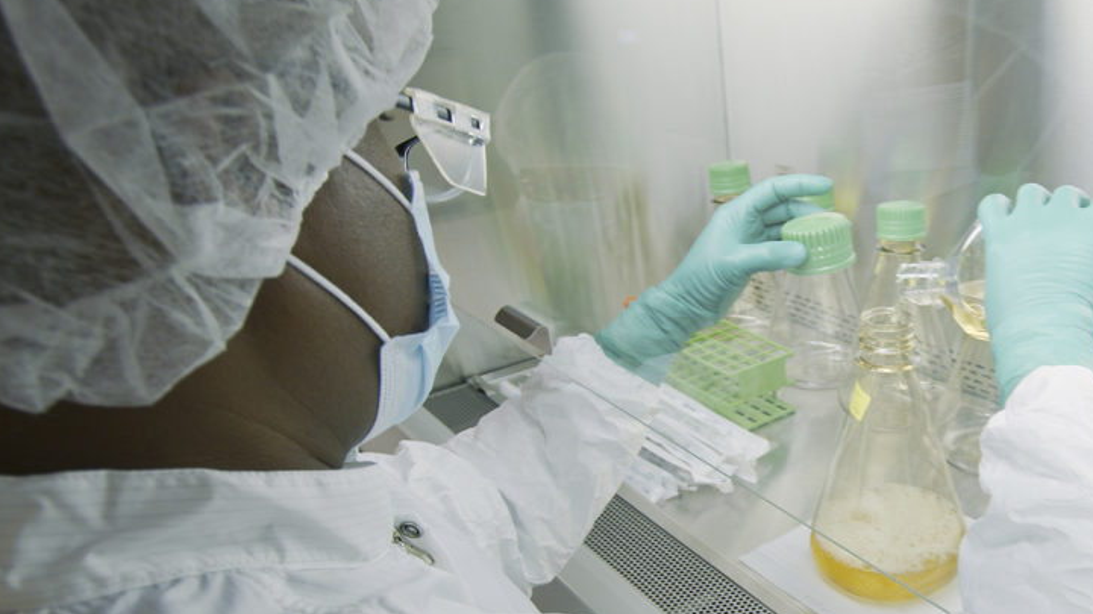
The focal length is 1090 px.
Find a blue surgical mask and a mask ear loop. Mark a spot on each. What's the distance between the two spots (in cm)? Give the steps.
Blue surgical mask: pixel (408, 347), depth ≈ 58.0 cm
Mask ear loop: pixel (337, 294), depth ≈ 53.5 cm
Difference across the image ≈ 3.6 cm
Depth difference = 58.0 - 53.5 = 4.5 cm
Distance = √(difference across the image² + depth difference²) = √(3.6² + 4.5²) = 5.8 cm
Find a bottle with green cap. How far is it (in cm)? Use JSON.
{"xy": [889, 290], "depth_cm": 81.6}
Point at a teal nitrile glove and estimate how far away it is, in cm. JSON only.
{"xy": [713, 272], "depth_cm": 79.6}
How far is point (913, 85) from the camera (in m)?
0.761
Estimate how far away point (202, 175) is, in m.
0.433
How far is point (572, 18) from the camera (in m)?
0.958
